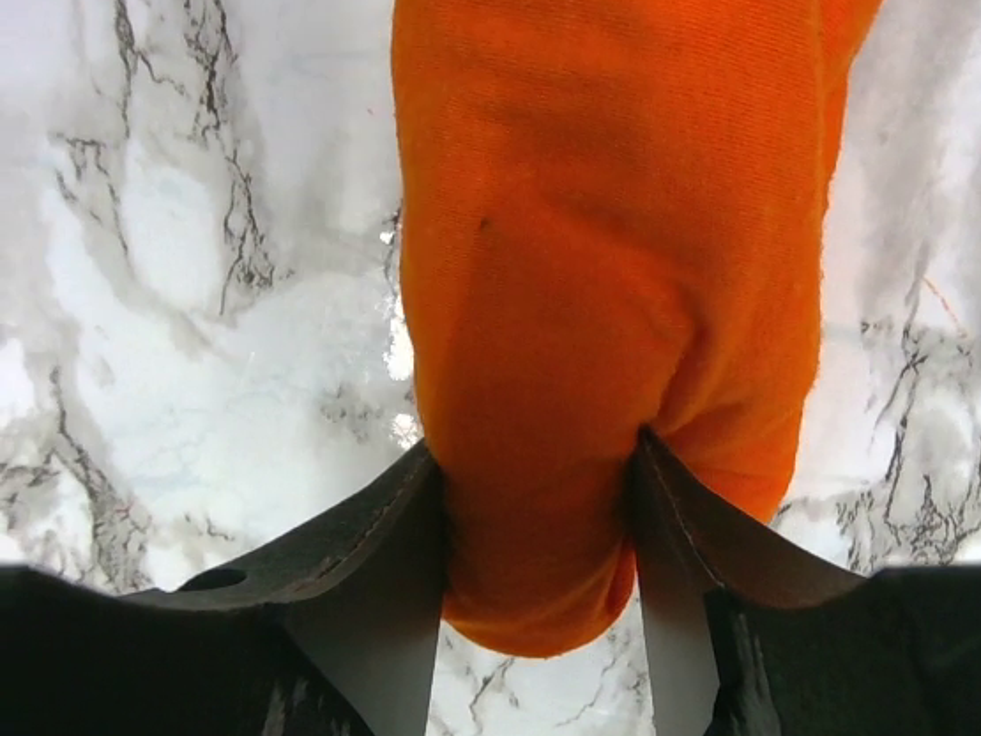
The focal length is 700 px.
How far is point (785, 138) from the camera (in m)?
0.10
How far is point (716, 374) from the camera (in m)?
0.12
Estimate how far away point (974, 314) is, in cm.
15.5
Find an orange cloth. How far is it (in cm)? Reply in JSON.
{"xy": [619, 94], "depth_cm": 9.8}
